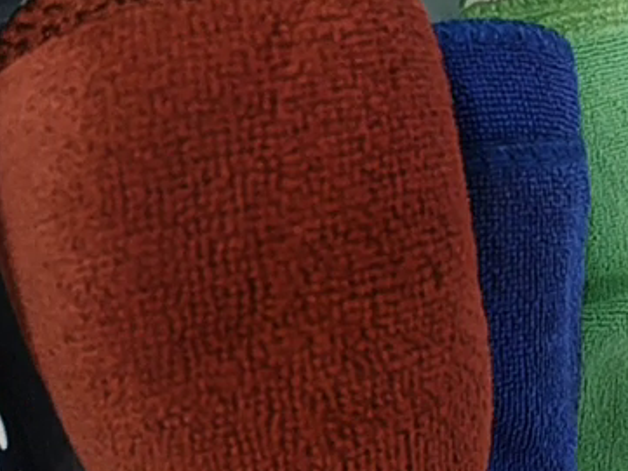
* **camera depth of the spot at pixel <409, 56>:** 6 centimetres.
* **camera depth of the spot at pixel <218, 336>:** 6 centimetres.
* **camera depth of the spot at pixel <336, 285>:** 6 centimetres.
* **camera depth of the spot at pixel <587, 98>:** 12 centimetres.
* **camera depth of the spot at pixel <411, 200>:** 6 centimetres.
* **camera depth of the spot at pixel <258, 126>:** 6 centimetres.
